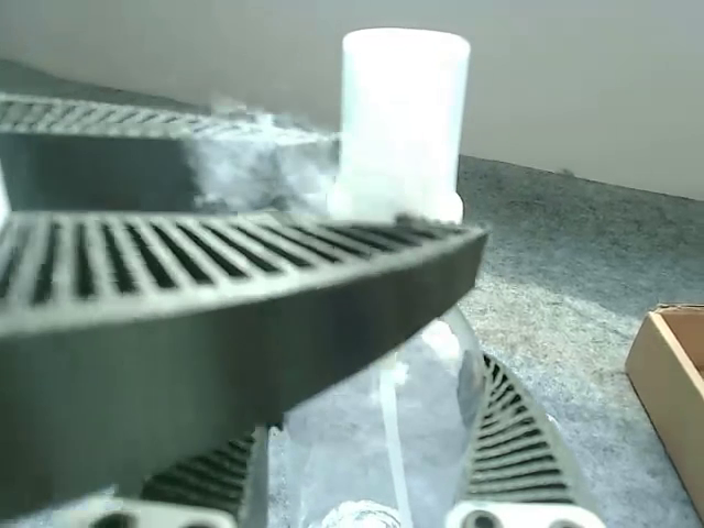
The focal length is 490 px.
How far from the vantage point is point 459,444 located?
98 millimetres

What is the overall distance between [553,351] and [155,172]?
0.238 metres

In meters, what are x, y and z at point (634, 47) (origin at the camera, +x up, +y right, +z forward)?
(0.160, 0.198, 0.367)

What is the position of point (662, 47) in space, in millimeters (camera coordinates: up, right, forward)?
(157, 216, 360)

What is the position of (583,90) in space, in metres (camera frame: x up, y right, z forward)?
(0.138, 0.173, 0.396)

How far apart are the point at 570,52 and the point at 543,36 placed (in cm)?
2.4

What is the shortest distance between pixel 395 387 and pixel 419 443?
0.042 ft

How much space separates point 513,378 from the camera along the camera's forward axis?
106 mm

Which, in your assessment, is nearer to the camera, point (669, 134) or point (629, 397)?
point (629, 397)

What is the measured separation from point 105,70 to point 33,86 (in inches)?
3.18

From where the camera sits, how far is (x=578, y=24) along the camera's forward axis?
0.373 meters

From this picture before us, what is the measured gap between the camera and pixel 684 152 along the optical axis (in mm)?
392

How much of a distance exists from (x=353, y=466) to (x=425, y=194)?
58 millimetres

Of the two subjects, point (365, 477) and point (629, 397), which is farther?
point (629, 397)

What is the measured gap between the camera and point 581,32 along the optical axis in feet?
1.230

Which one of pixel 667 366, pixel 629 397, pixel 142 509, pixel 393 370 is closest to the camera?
pixel 142 509

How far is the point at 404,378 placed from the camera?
0.093 m

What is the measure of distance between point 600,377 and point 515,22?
0.280 metres

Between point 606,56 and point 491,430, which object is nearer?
point 491,430

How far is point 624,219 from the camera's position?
1.238 feet

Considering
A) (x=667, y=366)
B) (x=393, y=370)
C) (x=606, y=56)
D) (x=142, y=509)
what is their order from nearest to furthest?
(x=142, y=509) < (x=393, y=370) < (x=667, y=366) < (x=606, y=56)

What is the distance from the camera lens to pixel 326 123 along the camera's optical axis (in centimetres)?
50.5

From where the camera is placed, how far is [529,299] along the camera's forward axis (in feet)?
0.996
